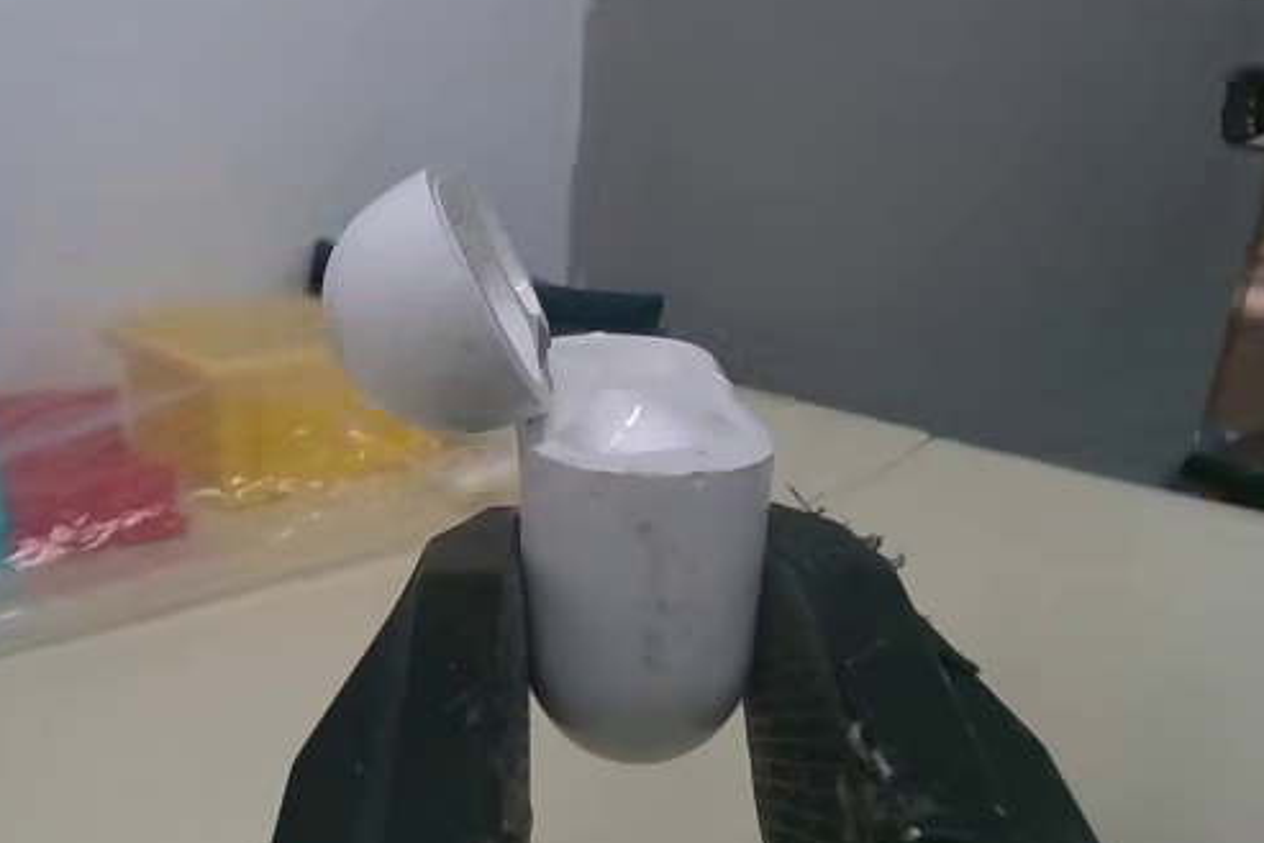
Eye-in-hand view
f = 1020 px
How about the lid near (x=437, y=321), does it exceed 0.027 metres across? no
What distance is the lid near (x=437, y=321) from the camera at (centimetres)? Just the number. 7.4
